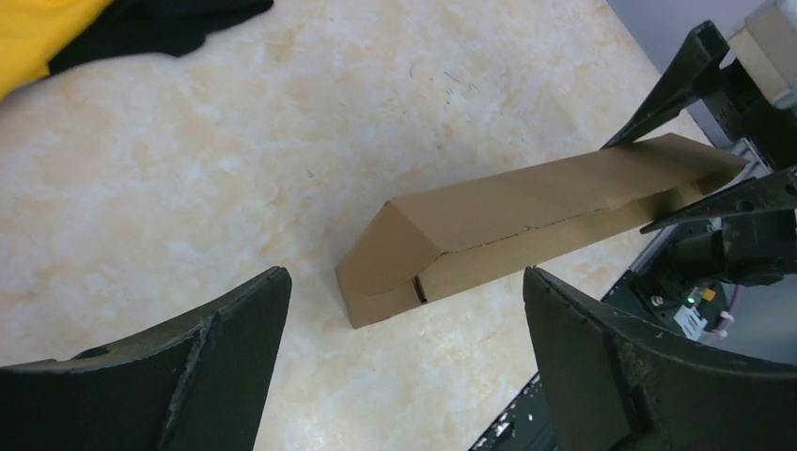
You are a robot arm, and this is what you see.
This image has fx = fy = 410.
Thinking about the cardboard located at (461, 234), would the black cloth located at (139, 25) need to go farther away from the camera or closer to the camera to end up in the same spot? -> closer
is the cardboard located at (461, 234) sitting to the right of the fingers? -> yes
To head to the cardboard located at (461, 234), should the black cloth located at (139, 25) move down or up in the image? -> down
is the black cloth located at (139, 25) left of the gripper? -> yes
